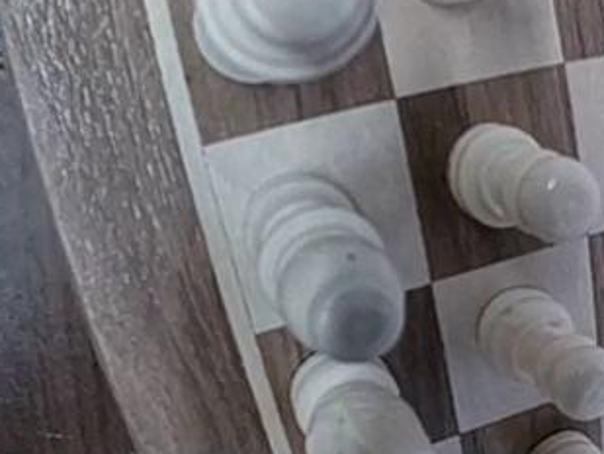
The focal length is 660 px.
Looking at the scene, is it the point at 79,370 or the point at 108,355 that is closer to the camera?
the point at 108,355

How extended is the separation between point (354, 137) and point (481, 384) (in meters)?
0.049

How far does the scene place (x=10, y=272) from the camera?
12.0 centimetres

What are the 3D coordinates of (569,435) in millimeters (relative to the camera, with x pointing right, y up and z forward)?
(51, -40, 116)

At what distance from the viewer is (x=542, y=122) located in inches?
4.01

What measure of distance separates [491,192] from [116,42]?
58 mm

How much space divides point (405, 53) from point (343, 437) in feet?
0.183

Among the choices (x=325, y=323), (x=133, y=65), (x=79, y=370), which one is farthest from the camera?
(x=79, y=370)

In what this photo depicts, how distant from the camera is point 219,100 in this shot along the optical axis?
3.72 inches

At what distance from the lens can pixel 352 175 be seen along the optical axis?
3.93 inches

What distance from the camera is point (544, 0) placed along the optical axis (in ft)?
0.319

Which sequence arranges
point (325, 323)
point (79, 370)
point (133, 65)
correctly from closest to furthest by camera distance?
point (325, 323) → point (133, 65) → point (79, 370)

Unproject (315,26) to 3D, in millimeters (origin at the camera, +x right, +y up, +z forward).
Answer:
(1, 15, 48)

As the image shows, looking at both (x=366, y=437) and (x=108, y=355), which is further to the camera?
(x=108, y=355)

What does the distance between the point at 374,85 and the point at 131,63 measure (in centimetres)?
3.6

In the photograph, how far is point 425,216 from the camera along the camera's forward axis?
0.338 ft

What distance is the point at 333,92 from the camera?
9.7 centimetres

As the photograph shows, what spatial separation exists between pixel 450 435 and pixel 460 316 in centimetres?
2.3

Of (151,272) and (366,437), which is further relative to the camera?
(151,272)

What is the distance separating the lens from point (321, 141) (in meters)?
0.098

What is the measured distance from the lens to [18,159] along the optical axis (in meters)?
0.115

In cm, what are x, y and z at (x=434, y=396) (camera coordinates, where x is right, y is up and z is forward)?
(2.3, -2.9, 11.1)

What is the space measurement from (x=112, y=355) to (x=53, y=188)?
0.090ft
